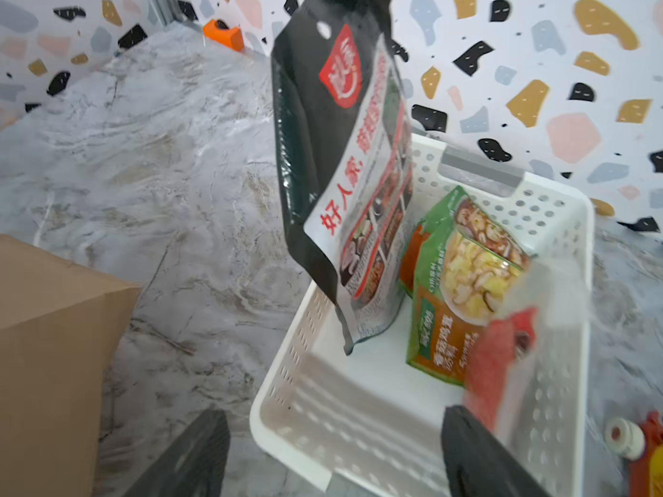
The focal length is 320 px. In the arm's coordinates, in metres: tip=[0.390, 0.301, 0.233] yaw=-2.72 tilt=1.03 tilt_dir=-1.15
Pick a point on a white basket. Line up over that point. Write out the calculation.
White basket: pixel (347, 416)
Where the gripper would land: (336, 446)
Error right in the picture ≈ 0.010 m
Error up in the picture ≈ 0.022 m
Picture right, in the arm's axes = (cos(yaw), sin(yaw)) = (cos(-2.72), sin(-2.72)) = (-0.912, -0.409)
Picture up, in the arm's axes = (-sin(yaw), cos(yaw)) = (0.409, -0.912)
Move = error right × picture right + error up × picture up = 0.010 × (-0.912, -0.409) + 0.022 × (0.409, -0.912) = (0.000, -0.024) m
New position = tip + move = (0.390, 0.301) + (0.000, -0.024) = (0.390, 0.277) m
Length of the move = √(0.000² + (-0.024)²) = 0.024 m
Already lined up (within 0.02 m)? 0.024 ≥ 0.02, so no
